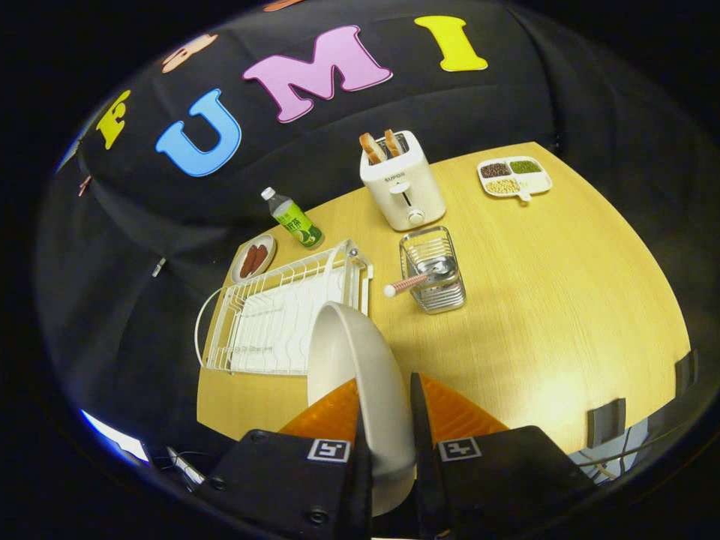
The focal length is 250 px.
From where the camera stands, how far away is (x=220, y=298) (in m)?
0.755

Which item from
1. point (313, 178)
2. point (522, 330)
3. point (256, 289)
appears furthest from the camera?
point (313, 178)

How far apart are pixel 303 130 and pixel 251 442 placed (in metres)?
0.769

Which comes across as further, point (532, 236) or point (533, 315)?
point (532, 236)

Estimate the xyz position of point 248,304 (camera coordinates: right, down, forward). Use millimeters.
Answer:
(-307, 104, 618)

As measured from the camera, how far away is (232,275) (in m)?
0.726

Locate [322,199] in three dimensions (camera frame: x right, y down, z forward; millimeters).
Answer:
(-136, -277, 813)

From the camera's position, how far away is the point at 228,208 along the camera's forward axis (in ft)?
2.641

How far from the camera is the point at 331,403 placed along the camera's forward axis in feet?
0.342

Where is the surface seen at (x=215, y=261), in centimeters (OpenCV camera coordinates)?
(-69.7, -5.4, 103.4)

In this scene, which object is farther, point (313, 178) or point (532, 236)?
point (313, 178)

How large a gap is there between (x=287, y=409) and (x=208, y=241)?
0.885m

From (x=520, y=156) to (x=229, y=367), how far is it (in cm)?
94.4

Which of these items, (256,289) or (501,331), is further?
(256,289)

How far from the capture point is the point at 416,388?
0.117m

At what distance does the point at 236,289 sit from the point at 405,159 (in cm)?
60.3

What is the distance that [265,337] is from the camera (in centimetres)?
51.1

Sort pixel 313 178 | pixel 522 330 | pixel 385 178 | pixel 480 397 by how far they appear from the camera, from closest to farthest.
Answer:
pixel 480 397 → pixel 522 330 → pixel 385 178 → pixel 313 178

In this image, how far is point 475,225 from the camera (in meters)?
0.429

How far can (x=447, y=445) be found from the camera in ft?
0.195

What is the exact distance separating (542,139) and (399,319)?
35.14 inches

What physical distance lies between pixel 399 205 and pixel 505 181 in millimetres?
255

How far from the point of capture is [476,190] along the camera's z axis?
1.587 feet
